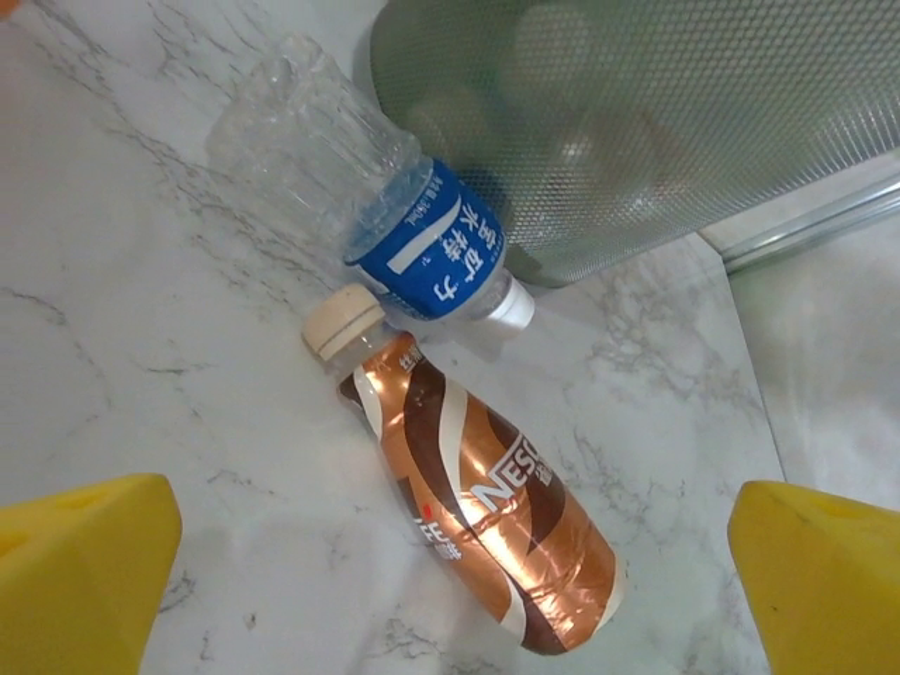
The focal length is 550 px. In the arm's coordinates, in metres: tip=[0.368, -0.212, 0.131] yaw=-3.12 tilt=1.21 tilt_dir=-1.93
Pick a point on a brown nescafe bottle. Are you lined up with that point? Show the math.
Brown nescafe bottle: at (495, 512)
Going straight down, the gripper lands at: (183, 566)
Offset right in the image ≈ 0.089 m
Offset up in the image ≈ 0.024 m
Image right, in the arm's axes = (cos(yaw), sin(yaw)) = (cos(-3.12), sin(-3.12)) = (-1.000, -0.022)
Image up, in the arm's axes = (-sin(yaw), cos(yaw)) = (0.022, -1.000)
Move = offset right × image right + offset up × image up = 0.089 × (-1.000, -0.022) + 0.024 × (0.022, -1.000) = (-0.088, -0.026) m
Goal = tip + move = (0.368, -0.212) + (-0.088, -0.026) = (0.280, -0.238) m
Distance to move = √((-0.088)² + (-0.026)²) = 0.092 m
Lined up (within 0.02 m)? 0.092 ≥ 0.02, so no
